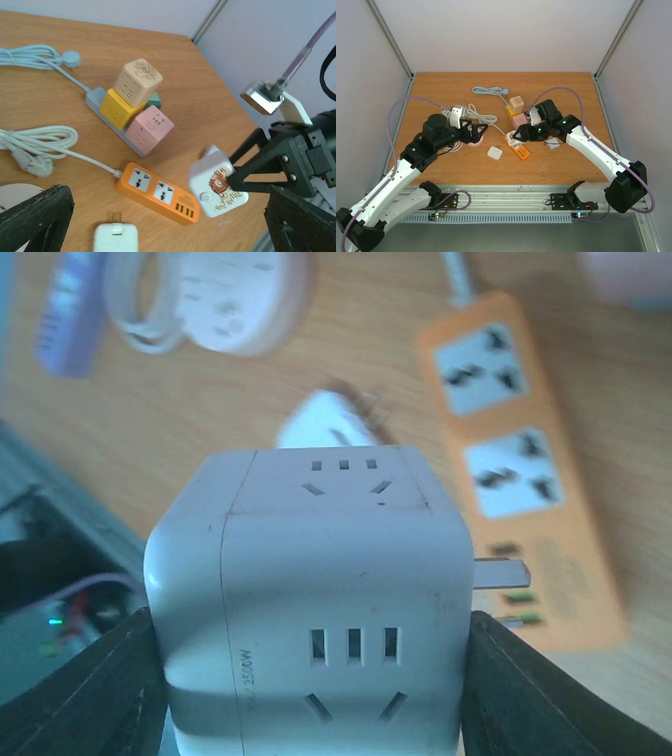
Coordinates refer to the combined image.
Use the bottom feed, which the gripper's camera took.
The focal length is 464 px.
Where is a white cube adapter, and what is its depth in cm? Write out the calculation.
Position in the image: (309, 604)
Endpoints: (148, 601), (470, 601)
Apparent size = 470 − 148 = 322 px
Real size ≈ 5.5 cm
Depth = focal length × real size / apparent size = 464 × 5.5 / 322 = 7.9 cm
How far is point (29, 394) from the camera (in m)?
0.531
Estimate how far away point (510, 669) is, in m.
0.071
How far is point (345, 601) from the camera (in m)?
0.076
